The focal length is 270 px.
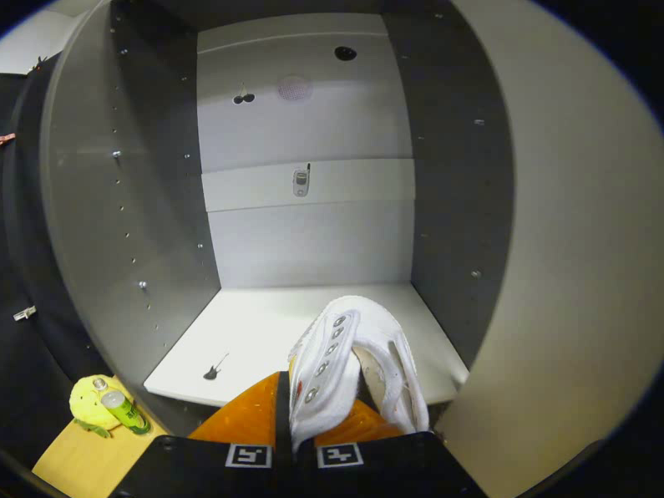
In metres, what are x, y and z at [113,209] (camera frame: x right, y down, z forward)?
(-0.209, -0.047, 0.201)

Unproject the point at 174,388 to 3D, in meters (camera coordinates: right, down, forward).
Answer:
(-0.158, 0.167, 0.213)

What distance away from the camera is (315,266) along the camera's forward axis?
1.524 ft

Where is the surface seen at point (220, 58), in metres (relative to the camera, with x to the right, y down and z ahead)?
(-0.180, -0.395, 0.341)

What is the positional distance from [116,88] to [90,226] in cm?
17.6

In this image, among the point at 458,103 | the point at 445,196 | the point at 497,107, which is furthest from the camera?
the point at 445,196

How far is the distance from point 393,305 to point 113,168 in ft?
1.346

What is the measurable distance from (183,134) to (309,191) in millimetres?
226

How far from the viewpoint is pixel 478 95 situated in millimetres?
182

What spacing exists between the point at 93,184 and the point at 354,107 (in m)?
0.376

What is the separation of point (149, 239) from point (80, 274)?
0.380ft

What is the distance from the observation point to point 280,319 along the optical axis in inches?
14.43

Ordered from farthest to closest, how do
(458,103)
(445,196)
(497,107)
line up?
(445,196) > (458,103) > (497,107)

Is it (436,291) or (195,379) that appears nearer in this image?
(195,379)

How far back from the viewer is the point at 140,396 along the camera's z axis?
0.641ft

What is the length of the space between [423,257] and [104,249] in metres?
0.410

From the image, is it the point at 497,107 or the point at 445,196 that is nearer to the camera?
the point at 497,107

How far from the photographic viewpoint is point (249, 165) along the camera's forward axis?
1.341 feet

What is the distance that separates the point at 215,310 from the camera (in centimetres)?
39.2

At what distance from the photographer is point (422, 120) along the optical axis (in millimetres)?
331

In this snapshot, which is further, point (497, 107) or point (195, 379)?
point (195, 379)

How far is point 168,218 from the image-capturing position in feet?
1.014

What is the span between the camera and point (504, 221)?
0.627 ft
